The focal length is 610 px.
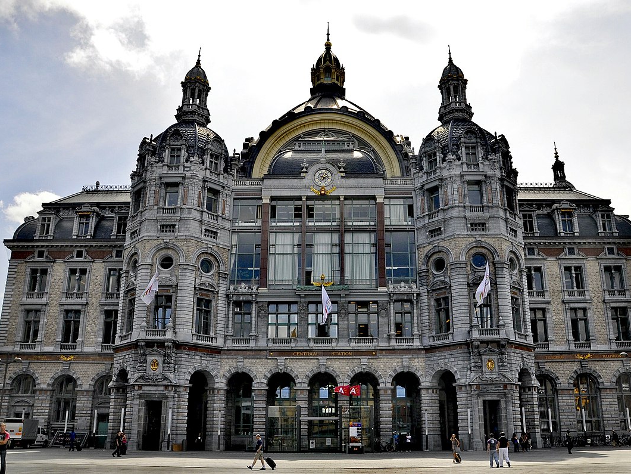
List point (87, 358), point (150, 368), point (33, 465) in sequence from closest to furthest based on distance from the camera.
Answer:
point (33, 465) < point (150, 368) < point (87, 358)

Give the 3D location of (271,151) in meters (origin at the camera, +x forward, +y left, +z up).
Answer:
(65.92, 4.74, 9.25)

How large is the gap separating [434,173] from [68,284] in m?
39.9

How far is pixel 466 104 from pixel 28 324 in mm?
51719

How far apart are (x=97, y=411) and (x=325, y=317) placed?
25.7m

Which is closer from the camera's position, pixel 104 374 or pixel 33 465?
pixel 33 465

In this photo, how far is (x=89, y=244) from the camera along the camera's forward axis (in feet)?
214

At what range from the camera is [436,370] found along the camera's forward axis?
5411cm

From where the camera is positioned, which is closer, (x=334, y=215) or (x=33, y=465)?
(x=33, y=465)

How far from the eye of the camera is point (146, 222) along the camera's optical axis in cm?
5758

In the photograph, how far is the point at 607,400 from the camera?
59689mm

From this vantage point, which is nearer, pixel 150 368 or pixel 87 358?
pixel 150 368

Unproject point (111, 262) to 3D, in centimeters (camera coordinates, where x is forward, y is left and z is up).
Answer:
(6482, 2171, -272)

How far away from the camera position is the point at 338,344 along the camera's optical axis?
56.1 m

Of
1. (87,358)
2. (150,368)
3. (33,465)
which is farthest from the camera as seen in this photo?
(87,358)

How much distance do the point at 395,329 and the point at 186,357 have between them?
19.2 m

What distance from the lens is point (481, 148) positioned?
5869cm

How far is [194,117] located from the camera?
64.6m

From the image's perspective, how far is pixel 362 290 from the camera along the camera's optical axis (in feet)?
189

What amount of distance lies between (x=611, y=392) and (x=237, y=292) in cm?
3845

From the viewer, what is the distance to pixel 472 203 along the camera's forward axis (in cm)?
5765

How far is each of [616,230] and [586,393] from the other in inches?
708

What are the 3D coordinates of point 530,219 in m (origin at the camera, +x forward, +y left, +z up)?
(66.23, -23.69, 1.90)
